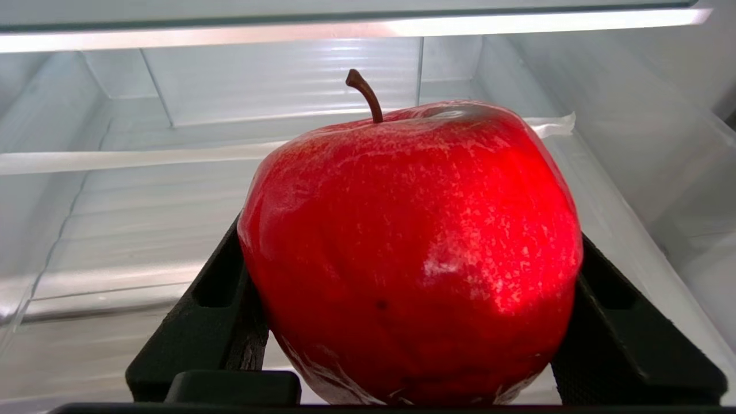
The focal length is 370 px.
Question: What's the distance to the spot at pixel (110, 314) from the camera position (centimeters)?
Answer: approx. 30.2 cm

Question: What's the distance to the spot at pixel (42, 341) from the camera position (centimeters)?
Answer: approx. 28.8 cm

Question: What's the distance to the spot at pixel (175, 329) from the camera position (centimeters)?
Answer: approx. 7.0 cm

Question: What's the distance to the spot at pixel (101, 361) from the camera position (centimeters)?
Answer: approx. 28.1 cm

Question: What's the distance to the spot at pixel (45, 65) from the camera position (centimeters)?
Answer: approx. 32.9 cm

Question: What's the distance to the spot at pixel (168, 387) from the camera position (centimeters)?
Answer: approx. 6.1 cm

